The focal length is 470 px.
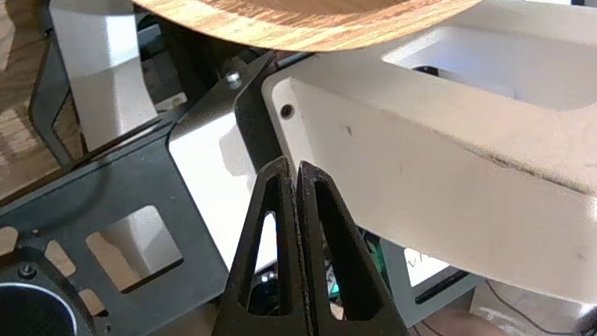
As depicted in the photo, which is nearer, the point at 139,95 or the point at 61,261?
the point at 61,261

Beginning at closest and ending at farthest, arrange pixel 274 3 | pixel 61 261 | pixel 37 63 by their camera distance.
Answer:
1. pixel 274 3
2. pixel 61 261
3. pixel 37 63

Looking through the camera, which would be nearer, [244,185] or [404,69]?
[404,69]

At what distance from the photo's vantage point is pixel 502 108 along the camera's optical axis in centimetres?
23.7

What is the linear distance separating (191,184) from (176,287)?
0.308 feet

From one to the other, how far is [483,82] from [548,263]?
17.5 cm

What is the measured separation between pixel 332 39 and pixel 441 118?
6.7cm

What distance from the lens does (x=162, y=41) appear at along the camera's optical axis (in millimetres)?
569

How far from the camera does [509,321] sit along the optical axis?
1.025 m

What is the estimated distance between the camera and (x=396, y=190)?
296 mm

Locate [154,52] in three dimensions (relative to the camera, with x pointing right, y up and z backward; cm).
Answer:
(-17.8, 14.2, -56.8)

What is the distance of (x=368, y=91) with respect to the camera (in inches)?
11.45

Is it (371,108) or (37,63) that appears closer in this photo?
(371,108)

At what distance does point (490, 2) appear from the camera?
34.9cm

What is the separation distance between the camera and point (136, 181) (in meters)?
0.326

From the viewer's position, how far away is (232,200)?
1.174 ft

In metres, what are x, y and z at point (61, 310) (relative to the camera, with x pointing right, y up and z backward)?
(-0.163, -0.097, -0.302)

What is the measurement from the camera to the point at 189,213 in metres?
0.350

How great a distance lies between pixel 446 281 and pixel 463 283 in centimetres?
1.8

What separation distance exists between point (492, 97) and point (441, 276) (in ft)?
0.888

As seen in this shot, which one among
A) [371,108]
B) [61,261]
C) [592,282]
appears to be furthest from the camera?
[61,261]

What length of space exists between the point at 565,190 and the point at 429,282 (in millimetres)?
304

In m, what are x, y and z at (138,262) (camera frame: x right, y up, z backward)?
(-0.129, -0.076, -0.364)
